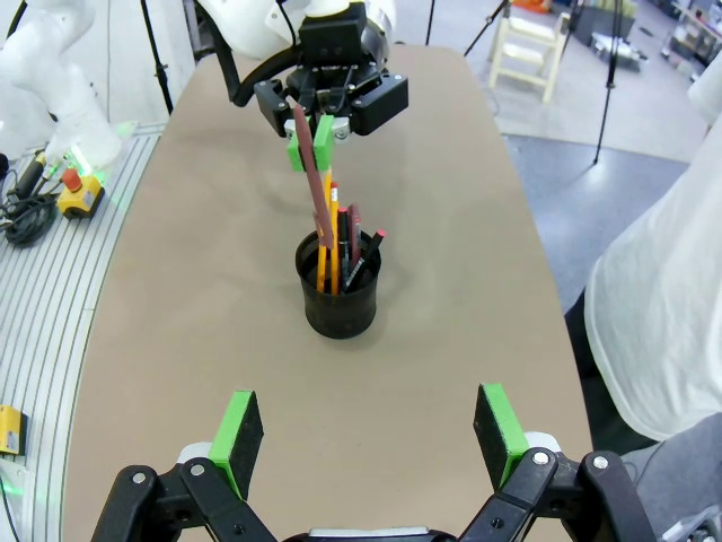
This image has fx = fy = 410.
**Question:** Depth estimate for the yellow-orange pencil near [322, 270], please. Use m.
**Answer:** 0.409

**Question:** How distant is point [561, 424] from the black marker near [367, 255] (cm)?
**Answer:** 28.5

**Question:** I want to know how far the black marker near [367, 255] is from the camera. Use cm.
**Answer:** 40.7

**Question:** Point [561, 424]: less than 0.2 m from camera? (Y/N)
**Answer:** N

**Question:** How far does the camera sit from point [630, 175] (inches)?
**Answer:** 81.6

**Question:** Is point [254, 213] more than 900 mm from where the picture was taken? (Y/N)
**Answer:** N

